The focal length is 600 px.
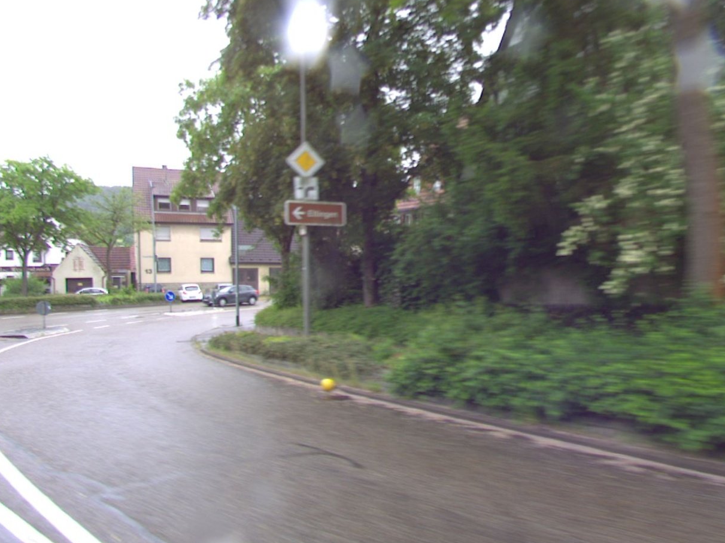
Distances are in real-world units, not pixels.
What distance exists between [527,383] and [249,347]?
8.28 metres

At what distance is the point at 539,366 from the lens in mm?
6373

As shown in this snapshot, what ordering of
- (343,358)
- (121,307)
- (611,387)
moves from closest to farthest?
(611,387) < (343,358) < (121,307)

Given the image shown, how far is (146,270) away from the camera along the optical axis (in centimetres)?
5526

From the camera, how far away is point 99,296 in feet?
152

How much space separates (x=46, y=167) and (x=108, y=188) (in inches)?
284

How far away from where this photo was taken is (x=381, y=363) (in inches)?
368

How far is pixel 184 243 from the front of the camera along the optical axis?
185ft

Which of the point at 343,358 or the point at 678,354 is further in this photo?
the point at 343,358

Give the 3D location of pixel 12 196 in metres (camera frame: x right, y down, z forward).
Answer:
(-21.39, -4.43, 38.72)

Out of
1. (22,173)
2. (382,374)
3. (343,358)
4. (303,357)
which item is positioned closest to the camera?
(382,374)

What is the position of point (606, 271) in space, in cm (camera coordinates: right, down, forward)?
(404, -1, 959)

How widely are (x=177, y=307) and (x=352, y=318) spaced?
33.0 metres

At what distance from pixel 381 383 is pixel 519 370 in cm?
252

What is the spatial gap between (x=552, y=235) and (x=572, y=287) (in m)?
0.98

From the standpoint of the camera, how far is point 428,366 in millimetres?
7812

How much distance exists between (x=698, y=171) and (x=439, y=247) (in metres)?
5.14

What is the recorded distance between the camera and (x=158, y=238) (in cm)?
5573

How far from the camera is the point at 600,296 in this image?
32.0 feet

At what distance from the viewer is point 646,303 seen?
9.14m

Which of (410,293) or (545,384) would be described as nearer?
(545,384)

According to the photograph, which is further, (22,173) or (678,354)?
(22,173)

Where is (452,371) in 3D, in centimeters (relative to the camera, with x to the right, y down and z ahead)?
(115, 124, 747)
